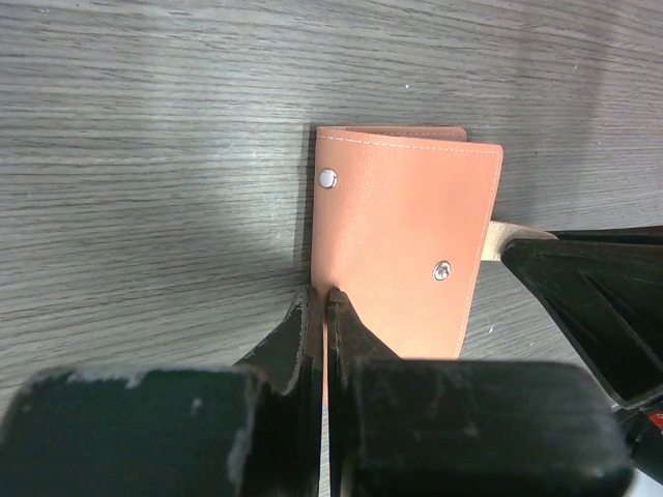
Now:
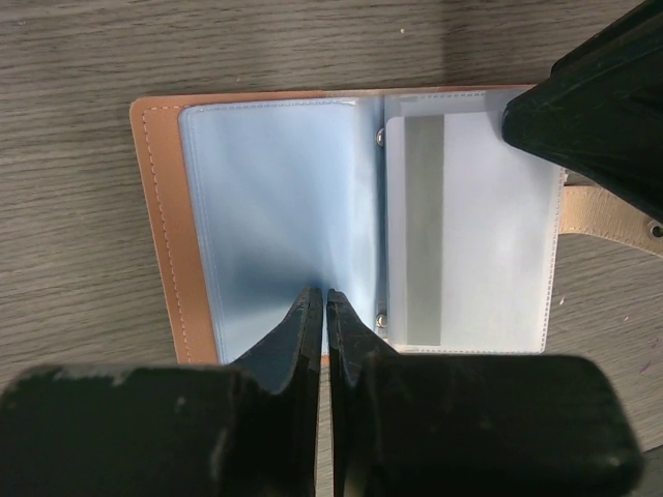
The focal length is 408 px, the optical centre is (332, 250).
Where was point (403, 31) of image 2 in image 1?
[407, 87]
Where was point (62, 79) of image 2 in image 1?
[80, 79]
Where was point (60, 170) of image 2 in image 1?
[59, 177]
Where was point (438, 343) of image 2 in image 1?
hidden
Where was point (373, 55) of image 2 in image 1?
[381, 103]
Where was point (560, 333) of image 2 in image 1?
[487, 357]
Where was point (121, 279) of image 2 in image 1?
[109, 301]
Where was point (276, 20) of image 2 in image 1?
[305, 57]
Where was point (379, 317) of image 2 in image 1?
hidden
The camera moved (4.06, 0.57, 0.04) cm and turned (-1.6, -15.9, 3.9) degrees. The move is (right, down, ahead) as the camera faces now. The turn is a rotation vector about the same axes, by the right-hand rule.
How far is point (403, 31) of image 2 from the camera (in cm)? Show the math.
Same point in image 1: (407, 87)
Lens distortion: small
Corrected for the turn = (407, 87) rotated by (1.6, 15.9, -3.9) degrees = (522, 48)
Parallax in x = 522 − 403 = 119 px
Pixels from centre = 522 − 332 = 190 px
Depth = (focal length × move right − pixels from centre × move ahead) / parallax = (408 × 4.06 − 190 × 0.04) / 119 = (1656.48 − 7.6) / 119 = 1648.88 / 119 = 13.9 cm
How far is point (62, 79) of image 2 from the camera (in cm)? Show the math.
Same point in image 1: (80, 79)
Lens distortion: small
Corrected for the turn = (80, 79) rotated by (1.6, 15.9, -3.9) degrees = (205, 99)
Parallax in x = 205 − 62 = 143 px
Pixels from centre = 205 − 332 = -127 px
Depth = (focal length × move right − pixels from centre × move ahead) / parallax = (408 × 4.06 − (-127) × 0.04) / 143 = (1656.48 − (-5.08)) / 143 = 1661.56 / 143 = 11.6 cm
